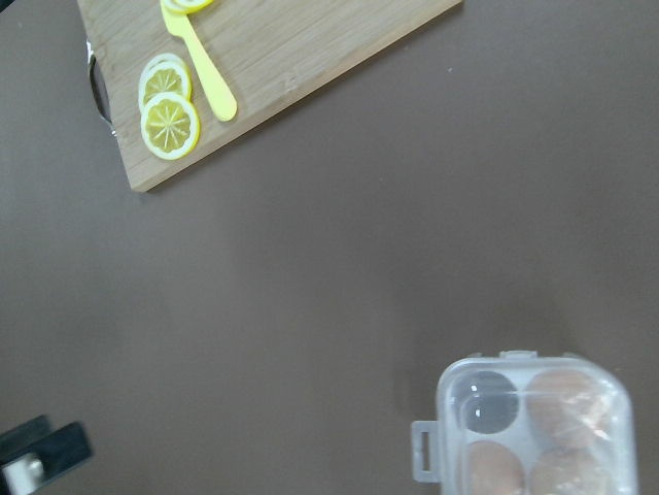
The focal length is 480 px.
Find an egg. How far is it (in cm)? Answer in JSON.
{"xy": [568, 404], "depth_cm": 25.6}
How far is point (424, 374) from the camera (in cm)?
34.6
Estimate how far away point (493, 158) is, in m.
0.33
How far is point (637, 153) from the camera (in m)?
0.30
